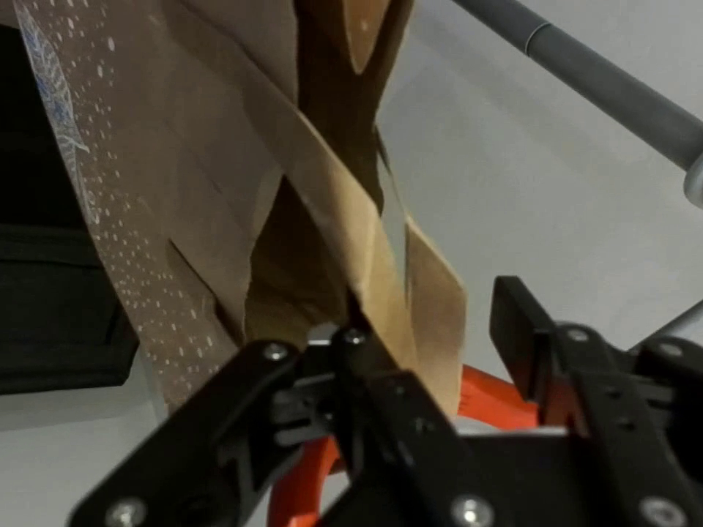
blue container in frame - False.
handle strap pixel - [439, 322]
